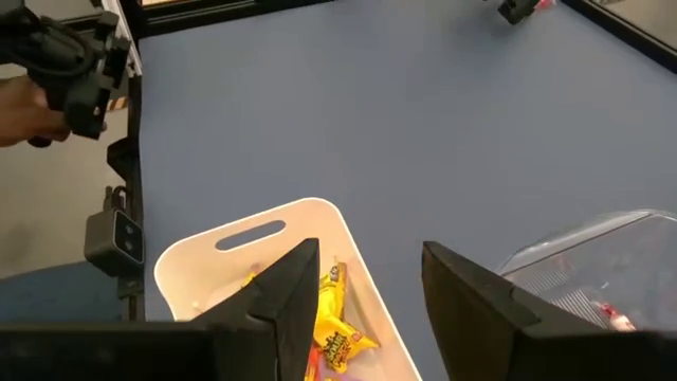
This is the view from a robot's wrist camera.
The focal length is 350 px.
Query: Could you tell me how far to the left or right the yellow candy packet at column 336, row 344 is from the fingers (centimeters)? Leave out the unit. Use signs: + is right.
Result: -1.5
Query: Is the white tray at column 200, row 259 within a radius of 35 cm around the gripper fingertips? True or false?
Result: True
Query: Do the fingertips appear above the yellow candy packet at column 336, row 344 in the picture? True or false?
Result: True
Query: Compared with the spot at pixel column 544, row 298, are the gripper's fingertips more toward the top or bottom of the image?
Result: Top
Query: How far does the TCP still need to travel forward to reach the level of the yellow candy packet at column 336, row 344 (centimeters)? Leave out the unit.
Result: 10.5
